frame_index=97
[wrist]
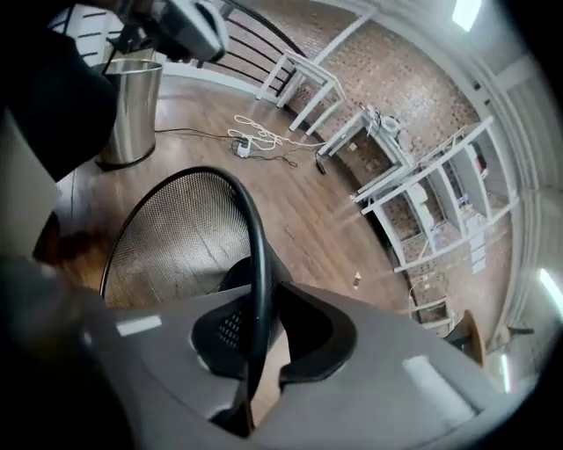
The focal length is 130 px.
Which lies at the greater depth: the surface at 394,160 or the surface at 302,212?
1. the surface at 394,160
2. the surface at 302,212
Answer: 1
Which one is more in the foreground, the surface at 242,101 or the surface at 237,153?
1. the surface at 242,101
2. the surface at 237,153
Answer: 2
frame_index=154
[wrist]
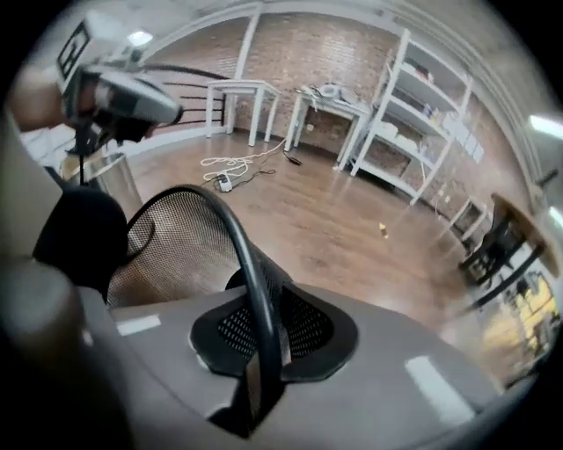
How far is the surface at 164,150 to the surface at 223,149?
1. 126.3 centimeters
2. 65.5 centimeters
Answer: 2
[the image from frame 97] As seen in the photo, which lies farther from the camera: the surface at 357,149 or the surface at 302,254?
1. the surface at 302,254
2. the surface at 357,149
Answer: 2
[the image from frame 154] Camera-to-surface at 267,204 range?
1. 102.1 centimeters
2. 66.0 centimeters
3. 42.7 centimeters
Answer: 2
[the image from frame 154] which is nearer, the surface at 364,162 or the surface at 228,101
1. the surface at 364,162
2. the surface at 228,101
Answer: 1
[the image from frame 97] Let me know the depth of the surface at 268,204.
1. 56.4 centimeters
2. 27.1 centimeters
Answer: 1
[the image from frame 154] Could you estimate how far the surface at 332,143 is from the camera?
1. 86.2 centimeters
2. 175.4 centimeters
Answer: 2
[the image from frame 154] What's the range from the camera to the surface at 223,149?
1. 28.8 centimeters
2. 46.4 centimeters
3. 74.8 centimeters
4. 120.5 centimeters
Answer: 4
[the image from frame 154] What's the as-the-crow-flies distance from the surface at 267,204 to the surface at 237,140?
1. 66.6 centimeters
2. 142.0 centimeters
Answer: 2
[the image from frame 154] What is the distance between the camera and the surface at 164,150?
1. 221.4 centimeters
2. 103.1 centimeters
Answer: 2
